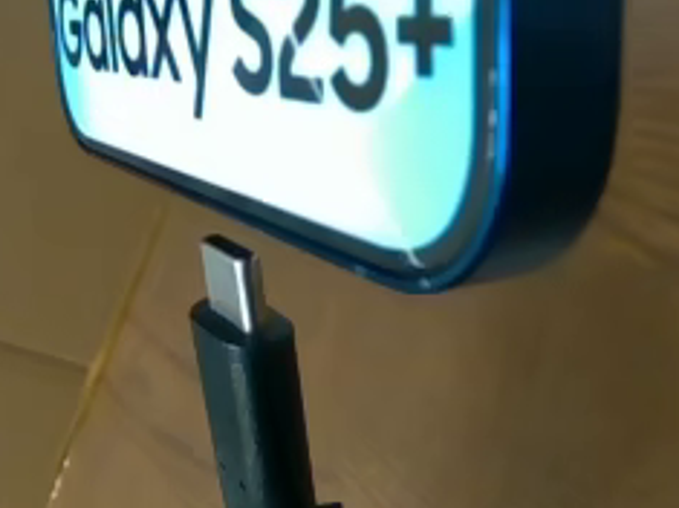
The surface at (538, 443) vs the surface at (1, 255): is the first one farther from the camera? no
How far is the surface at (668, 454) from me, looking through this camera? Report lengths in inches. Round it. 16
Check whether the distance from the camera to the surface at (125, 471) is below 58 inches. yes
